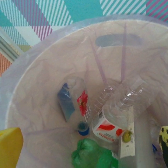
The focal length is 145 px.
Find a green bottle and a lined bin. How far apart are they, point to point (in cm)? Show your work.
Green bottle: pixel (93, 157), depth ≈ 28.9 cm
Lined bin: pixel (46, 57), depth ≈ 26.2 cm
Gap in the image plane ≈ 21.5 cm
Depth gap = 28.9 - 26.2 = 2.7 cm
Total distance = √(gap in the image plane² + depth gap²) = √(21.5² + 2.7²) = 21.7 cm
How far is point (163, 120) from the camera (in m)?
0.344
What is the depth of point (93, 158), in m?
0.288
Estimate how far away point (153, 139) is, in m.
0.337
